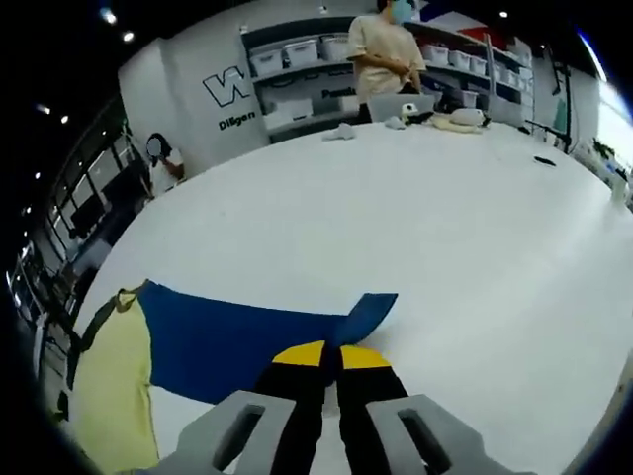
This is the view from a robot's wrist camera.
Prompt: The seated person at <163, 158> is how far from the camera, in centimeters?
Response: 149.6 centimeters

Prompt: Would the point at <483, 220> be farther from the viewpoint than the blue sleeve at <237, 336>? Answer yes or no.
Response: Yes

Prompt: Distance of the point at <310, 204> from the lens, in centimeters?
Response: 36.3 centimeters

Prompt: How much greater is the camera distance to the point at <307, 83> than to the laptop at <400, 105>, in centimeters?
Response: 106.3 centimeters

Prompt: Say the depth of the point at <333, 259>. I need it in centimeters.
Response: 25.3 centimeters

